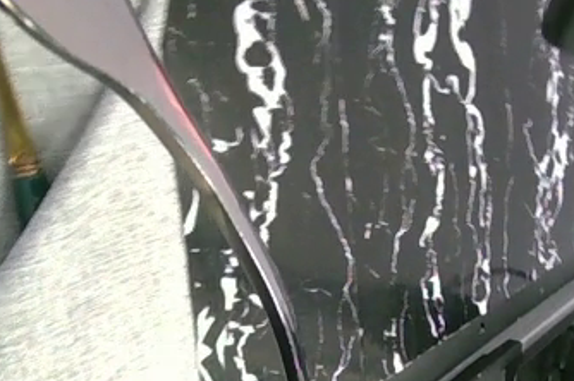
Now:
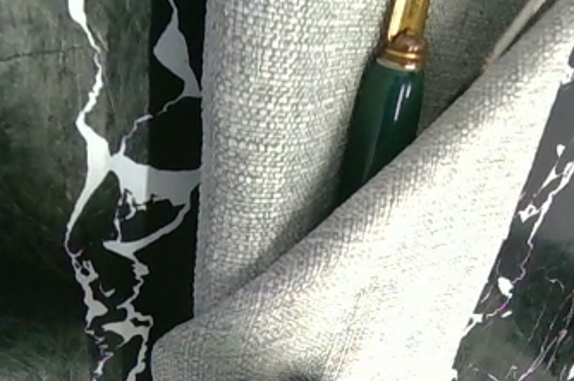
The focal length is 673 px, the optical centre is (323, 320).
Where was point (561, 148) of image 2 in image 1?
[249, 193]
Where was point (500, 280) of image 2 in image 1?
[252, 297]
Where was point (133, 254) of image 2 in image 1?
out of view
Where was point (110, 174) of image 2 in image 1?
out of view
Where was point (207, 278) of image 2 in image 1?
out of view
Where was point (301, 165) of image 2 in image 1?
out of view
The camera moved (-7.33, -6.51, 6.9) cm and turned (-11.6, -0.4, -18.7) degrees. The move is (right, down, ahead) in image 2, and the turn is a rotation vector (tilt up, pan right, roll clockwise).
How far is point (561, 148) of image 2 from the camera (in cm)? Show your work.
Match in image 1: (249, 193)
Lens distortion: small
Without the rotation = (249, 193) rotated by (11.6, 0.4, 18.7) degrees = (320, 29)
Disparity in x = 320 − 561 = -241 px
Pixels from centre = 320 − 323 = -3 px
Depth = (focal length × move right − pixels from centre × move ahead) ÷ disparity = (673 × (-7.33) − (-3) × 6.9) ÷ (-241) = (-4933.09 − (-20.7)) ÷ (-241) = -4912.39 ÷ (-241) = 20.4 cm
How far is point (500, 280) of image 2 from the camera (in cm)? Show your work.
Match in image 1: (252, 297)
Lens distortion: small
Without the rotation = (252, 297) rotated by (11.6, 0.4, 18.7) degrees = (289, 138)
Disparity in x = 289 − 500 = -211 px
Pixels from centre = 289 − 323 = -34 px
Depth = (focal length × move right − pixels from centre × move ahead) ÷ disparity = (673 × (-7.33) − (-34) × 6.9) ÷ (-211) = (-4933.09 − (-234.6)) ÷ (-211) = -4698.49 ÷ (-211) = 22.3 cm
